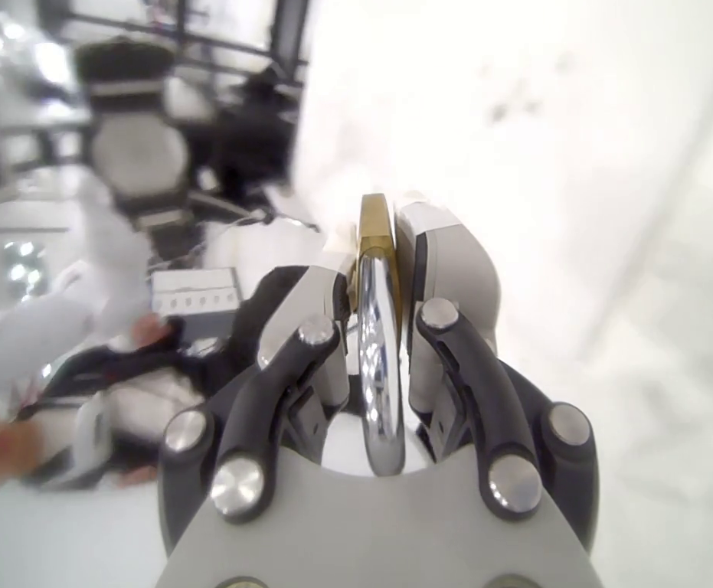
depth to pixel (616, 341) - 0.169 m
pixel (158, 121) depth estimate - 0.246 m
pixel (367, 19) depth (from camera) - 0.341 m
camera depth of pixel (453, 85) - 0.242 m
